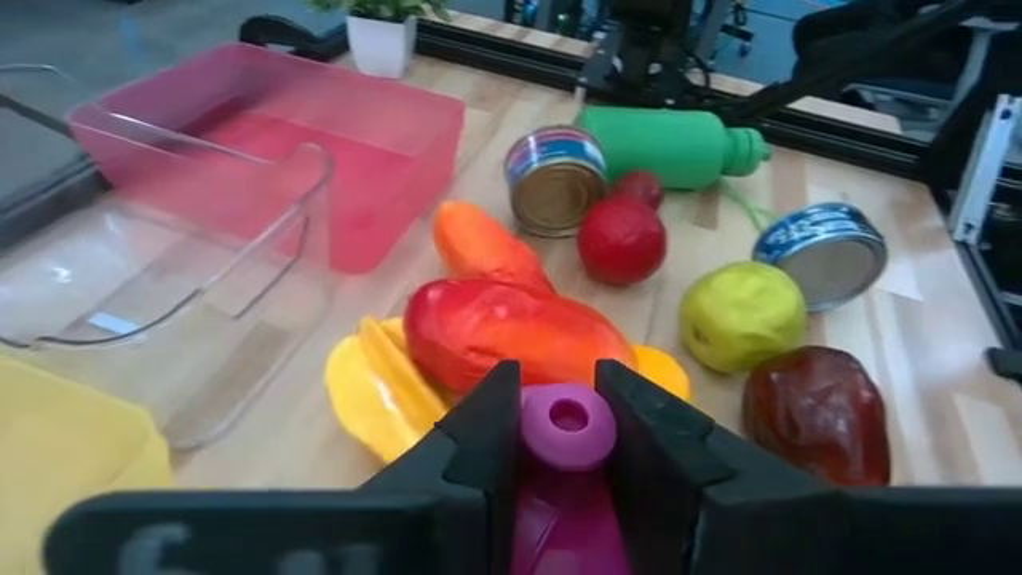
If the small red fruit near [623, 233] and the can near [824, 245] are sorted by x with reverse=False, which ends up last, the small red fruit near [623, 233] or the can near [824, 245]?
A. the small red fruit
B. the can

B

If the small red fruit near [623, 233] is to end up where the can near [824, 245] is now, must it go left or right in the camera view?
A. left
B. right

B

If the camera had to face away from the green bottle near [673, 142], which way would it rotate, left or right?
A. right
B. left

B

